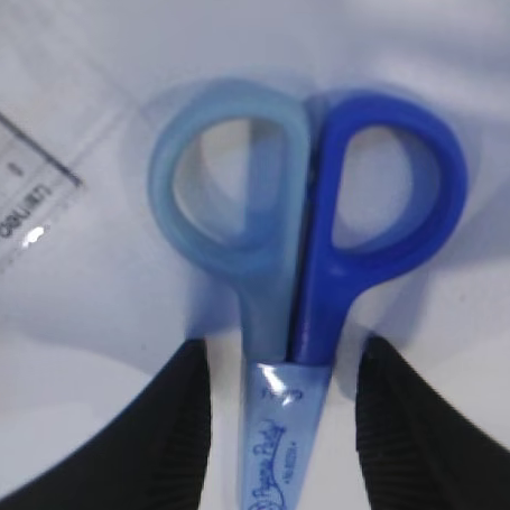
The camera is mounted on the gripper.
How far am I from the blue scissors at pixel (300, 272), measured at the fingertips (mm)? 27 mm.
